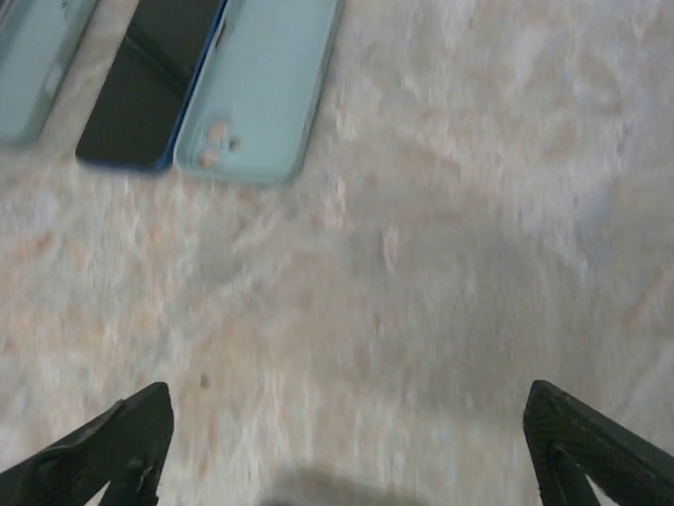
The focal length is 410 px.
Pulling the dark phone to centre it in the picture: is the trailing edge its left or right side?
left
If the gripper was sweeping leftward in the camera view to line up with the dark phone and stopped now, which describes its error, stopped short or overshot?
stopped short
